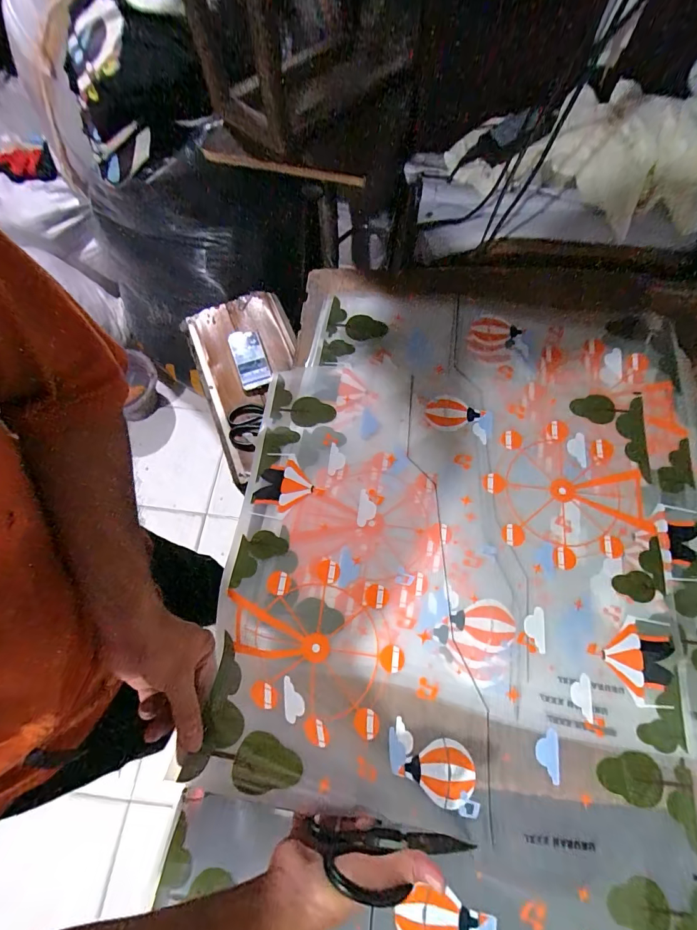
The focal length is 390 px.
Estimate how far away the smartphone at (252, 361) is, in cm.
90.0
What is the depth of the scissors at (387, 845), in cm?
36.8
